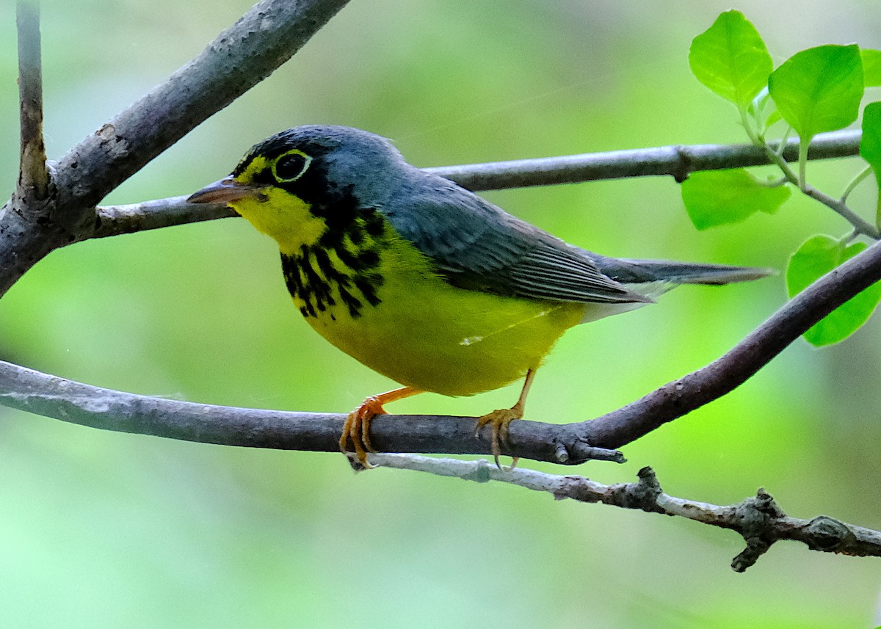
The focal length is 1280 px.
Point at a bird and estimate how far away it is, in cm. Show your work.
Pixel: (426, 271)
Edge pixels: (201, 191), (765, 275)
Apparent span = √((765 - 201)² + (275 - 191)²) = 570 px
Real span ≈ 12.2 cm
Distance = focal length × real span / apparent span = 1280 × 12.2 / 570 = 27.4 cm
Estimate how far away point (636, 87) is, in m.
0.343
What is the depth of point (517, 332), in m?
0.279
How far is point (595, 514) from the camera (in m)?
0.299
